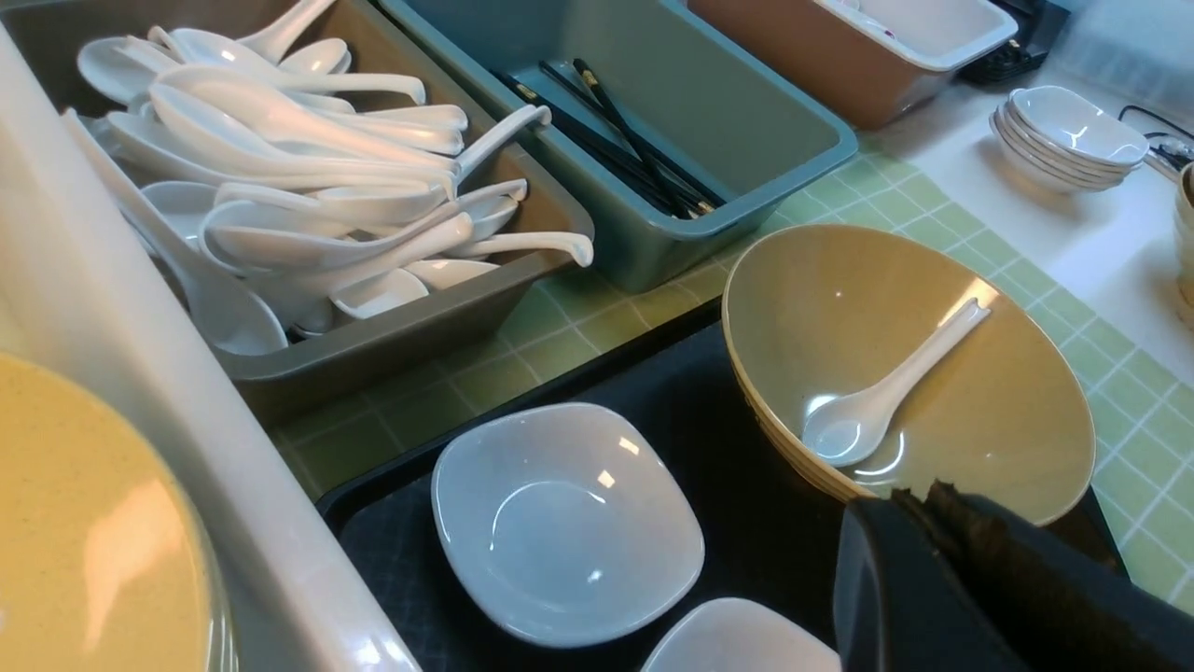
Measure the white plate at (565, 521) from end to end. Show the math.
True span ≈ 12.5 cm
Opposite edges: (510, 415), (620, 636)
Span in pixels = √((620 − 510)² + (636 − 415)²) = 247 px
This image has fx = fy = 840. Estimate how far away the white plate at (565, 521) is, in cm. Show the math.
Depth = focal length × true span ÷ span in pixels = 840 × 12.5 ÷ 247 = 42.5 cm
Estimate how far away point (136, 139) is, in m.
0.421
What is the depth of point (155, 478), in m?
0.243
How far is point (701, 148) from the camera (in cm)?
70.1
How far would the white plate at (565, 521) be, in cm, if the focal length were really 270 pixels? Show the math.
Depth = focal length × true span ÷ span in pixels = 270 × 12.5 ÷ 247 = 13.7 cm
